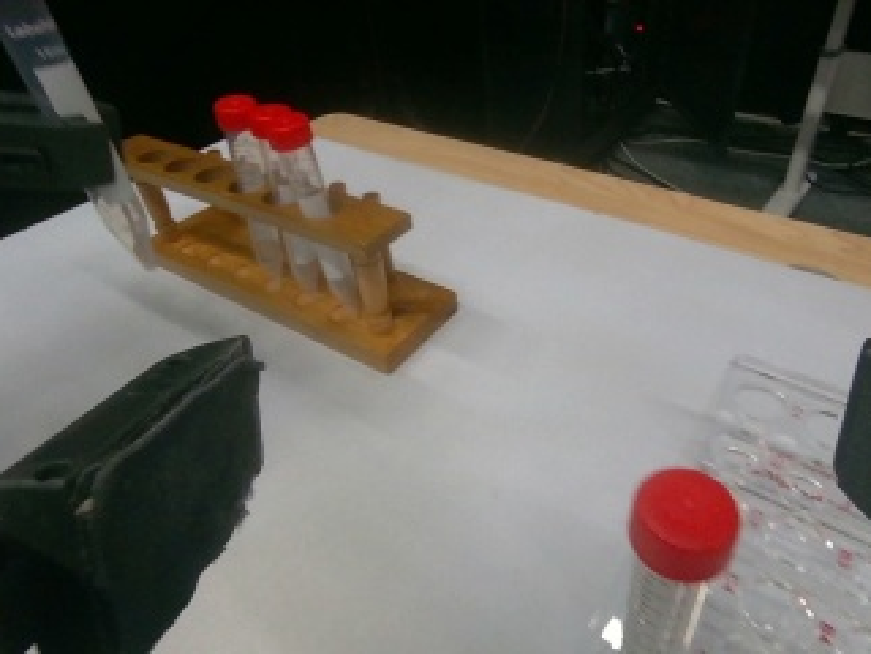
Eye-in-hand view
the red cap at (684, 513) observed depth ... 11.6 centimetres.
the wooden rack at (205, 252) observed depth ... 41.7 centimetres.
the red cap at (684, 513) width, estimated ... 2.0 centimetres.
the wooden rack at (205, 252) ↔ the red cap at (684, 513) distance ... 39.3 centimetres.
